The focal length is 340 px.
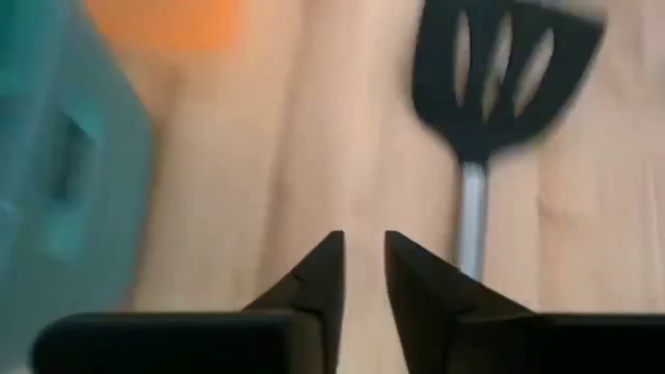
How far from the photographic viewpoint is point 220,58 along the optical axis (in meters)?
0.230

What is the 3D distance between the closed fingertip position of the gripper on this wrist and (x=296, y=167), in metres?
0.125

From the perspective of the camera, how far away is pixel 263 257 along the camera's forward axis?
21.2 centimetres

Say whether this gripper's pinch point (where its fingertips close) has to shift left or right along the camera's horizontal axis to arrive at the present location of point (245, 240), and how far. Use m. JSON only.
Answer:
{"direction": "left", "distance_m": 0.067}

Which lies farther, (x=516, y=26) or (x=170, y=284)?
(x=516, y=26)

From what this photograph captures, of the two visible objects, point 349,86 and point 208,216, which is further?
point 349,86

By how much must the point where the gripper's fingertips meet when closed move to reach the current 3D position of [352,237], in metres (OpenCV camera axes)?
(0.001, 0.012, 0.112)

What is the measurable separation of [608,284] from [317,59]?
264 millimetres

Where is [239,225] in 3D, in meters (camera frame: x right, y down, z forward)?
(-0.061, 0.022, 0.213)

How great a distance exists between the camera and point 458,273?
7.2cm

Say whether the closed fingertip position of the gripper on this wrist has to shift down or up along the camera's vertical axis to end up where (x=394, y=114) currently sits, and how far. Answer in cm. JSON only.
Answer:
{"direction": "up", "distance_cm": 7.3}

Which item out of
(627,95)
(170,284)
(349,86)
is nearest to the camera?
(170,284)

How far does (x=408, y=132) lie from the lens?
0.239m

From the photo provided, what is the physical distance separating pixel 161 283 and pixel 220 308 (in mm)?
39

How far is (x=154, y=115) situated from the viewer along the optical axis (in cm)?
21.7

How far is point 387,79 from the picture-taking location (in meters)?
0.244

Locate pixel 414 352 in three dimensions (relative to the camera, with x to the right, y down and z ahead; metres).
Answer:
(0.019, 0.039, 0.080)

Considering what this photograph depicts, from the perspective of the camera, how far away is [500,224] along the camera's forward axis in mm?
236

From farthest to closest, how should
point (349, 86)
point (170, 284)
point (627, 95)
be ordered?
point (627, 95), point (349, 86), point (170, 284)

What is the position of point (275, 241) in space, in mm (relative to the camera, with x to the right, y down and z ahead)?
(-38, 32, 214)

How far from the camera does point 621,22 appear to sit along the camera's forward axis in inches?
11.05

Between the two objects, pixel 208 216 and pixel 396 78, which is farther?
pixel 396 78

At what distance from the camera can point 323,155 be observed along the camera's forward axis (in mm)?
228

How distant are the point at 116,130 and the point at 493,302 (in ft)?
0.649

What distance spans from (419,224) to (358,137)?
0.238ft

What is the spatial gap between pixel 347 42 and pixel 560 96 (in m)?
0.166

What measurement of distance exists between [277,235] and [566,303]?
20.6cm
